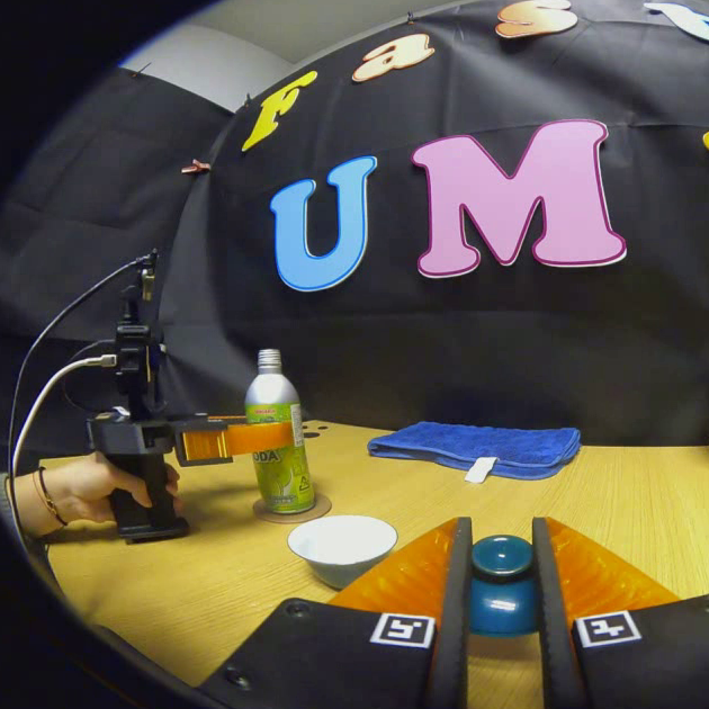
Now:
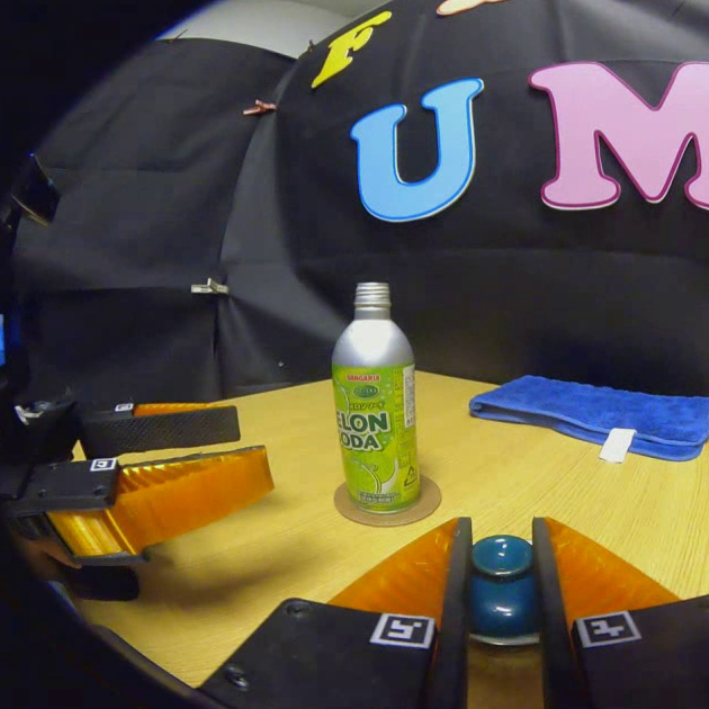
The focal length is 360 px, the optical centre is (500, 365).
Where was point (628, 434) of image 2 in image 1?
[490, 461]
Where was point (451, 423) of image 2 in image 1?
[350, 461]
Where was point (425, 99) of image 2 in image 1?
[330, 176]
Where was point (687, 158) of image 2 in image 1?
[535, 221]
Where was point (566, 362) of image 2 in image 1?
[450, 407]
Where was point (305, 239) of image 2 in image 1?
[232, 302]
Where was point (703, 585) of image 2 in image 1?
hidden
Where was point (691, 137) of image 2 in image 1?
[539, 201]
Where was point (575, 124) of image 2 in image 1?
[445, 199]
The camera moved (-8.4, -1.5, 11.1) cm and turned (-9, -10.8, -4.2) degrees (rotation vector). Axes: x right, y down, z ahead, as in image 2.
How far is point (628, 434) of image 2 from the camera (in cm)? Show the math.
In image 1: (490, 461)
Lens distortion: too large to triangulate
Depth by eye ≈ 43.4 cm
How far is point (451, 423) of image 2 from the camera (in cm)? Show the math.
In image 1: (350, 461)
Lens distortion: too large to triangulate
Depth by eye ≈ 52.1 cm
